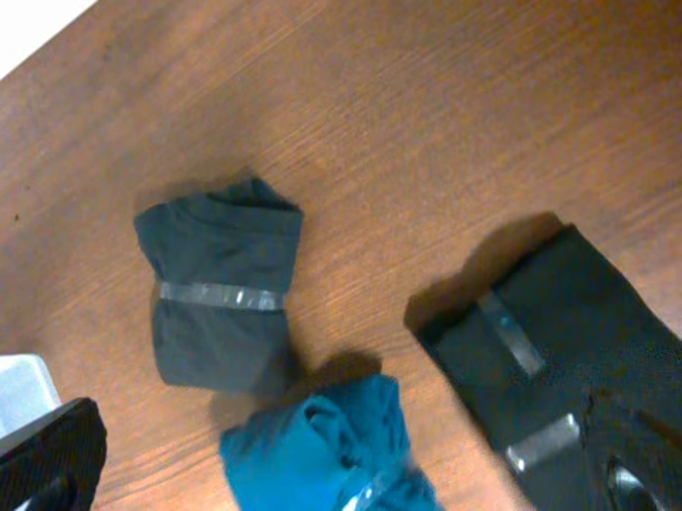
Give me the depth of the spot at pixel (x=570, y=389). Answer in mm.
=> 278 mm
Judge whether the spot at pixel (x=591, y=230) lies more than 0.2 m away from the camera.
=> yes
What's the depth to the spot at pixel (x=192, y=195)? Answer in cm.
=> 36.1 cm
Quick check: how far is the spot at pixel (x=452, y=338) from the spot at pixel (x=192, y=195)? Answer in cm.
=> 22.4 cm
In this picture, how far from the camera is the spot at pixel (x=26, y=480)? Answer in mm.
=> 68 mm
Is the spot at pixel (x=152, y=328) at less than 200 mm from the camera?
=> no
